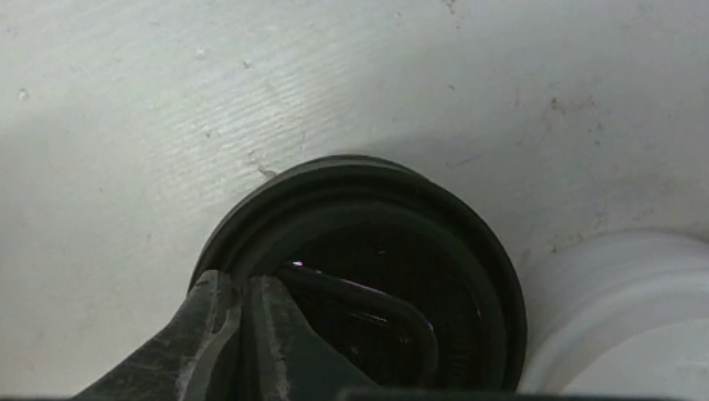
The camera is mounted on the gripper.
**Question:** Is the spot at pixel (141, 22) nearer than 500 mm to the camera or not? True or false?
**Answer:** True

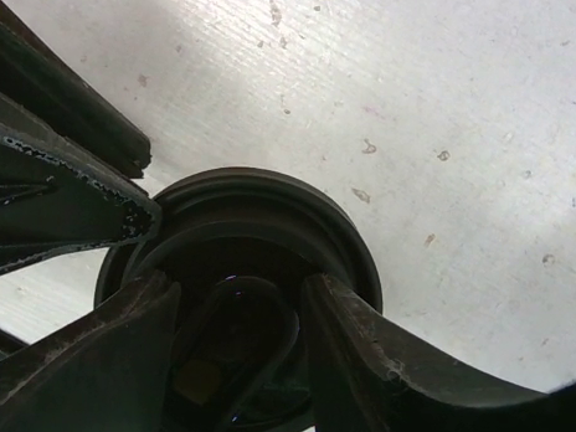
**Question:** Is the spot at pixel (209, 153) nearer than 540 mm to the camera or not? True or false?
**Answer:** True

